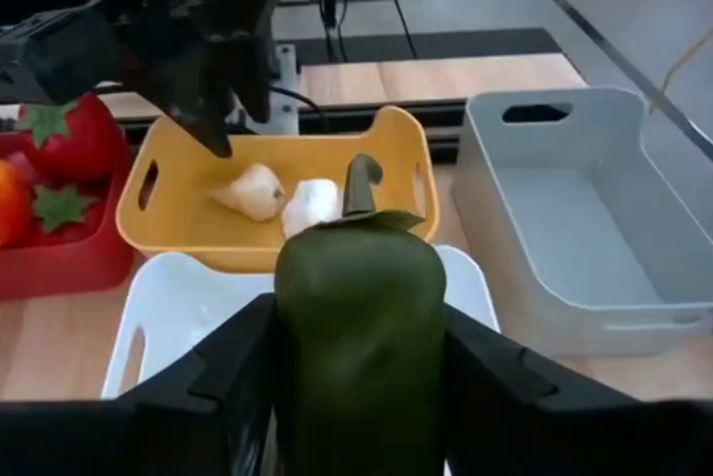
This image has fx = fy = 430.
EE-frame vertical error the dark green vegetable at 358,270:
up by 2.1 cm
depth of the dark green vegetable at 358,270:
8.4 cm
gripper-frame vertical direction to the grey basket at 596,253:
down
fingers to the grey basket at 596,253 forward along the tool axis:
22.0 cm
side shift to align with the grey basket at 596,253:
right by 22.2 cm
